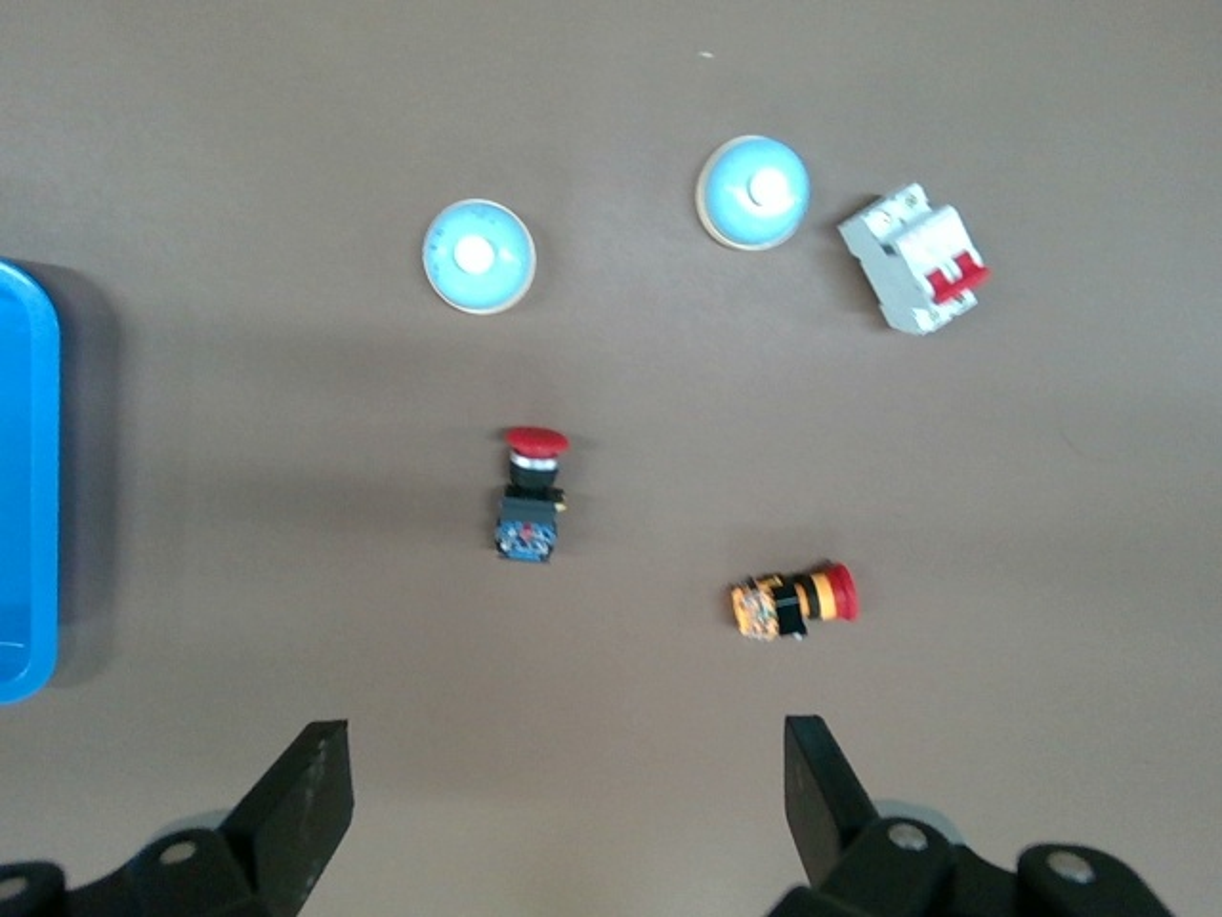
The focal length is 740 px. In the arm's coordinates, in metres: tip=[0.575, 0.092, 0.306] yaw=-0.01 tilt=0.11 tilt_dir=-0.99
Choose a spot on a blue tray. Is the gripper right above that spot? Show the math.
Blue tray: pixel (27, 314)
Where the gripper would land: (562, 454)
Gap right in the picture ≈ -0.284 m
Gap up in the picture ≈ 0.092 m
Picture right, in the arm's axes = (cos(yaw), sin(yaw)) = (cos(-0.01), sin(-0.01)) = (1.000, -0.010)
Picture up, in the arm's axes = (-sin(yaw), cos(yaw)) = (0.010, 1.000)
Move = gap right · picture right + gap up · picture up = -0.284 · (1.000, -0.010) + 0.092 · (0.010, 1.000) = (-0.283, 0.095) m
Goal = tip + move = (0.575, 0.092) + (-0.283, 0.095) = (0.292, 0.187) m
Length of the move = √((-0.283)² + 0.095²) = 0.299 m
Lined up (within 0.02 m)? 0.299 ≥ 0.02, so no
